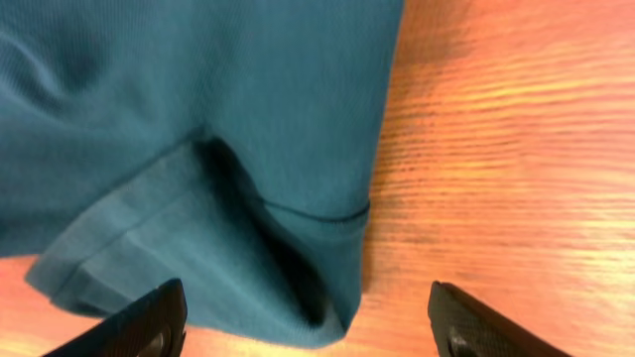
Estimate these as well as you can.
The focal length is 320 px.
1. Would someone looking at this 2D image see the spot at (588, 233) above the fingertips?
yes
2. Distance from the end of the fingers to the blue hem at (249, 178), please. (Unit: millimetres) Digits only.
63
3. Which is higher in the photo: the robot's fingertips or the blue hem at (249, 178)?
the blue hem at (249, 178)
